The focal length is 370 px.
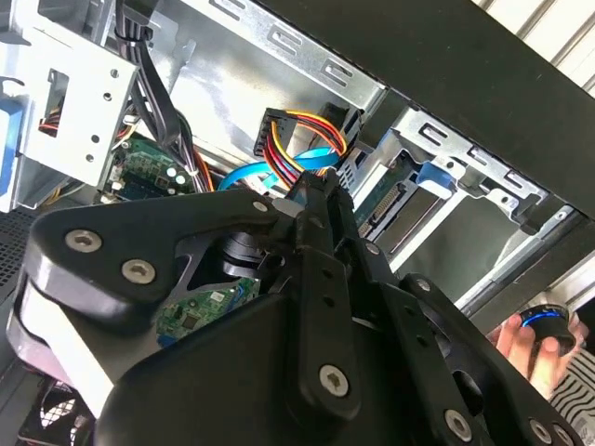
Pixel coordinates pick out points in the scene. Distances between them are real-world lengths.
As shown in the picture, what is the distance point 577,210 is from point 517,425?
0.127 meters

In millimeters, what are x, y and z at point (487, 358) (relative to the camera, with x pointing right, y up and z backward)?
(50, -36, -96)

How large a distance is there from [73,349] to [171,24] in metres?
0.217

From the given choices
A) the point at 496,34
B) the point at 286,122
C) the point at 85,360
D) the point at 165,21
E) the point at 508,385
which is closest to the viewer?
the point at 85,360

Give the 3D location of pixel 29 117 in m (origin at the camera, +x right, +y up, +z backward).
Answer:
(-0.109, 0.043, -0.150)

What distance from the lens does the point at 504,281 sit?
190 millimetres

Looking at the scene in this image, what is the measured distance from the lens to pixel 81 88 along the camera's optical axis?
0.144m

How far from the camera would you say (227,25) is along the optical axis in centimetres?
12.7

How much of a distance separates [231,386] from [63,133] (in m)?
0.142

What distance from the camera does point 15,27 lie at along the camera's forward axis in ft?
0.438

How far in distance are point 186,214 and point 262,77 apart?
9.23 inches

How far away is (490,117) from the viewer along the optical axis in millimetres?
139

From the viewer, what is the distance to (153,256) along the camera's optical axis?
75 millimetres

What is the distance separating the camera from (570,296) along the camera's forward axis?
43.4cm

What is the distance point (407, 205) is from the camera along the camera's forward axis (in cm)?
18.6

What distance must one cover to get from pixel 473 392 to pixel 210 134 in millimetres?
285

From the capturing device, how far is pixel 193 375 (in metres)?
0.060

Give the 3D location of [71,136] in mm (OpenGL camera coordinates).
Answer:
(-95, 36, -154)

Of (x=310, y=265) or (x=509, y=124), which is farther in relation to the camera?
(x=509, y=124)

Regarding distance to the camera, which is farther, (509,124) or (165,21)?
(165,21)

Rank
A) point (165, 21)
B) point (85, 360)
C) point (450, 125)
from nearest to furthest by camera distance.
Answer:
point (85, 360) < point (450, 125) < point (165, 21)

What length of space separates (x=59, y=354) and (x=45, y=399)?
0.346 metres
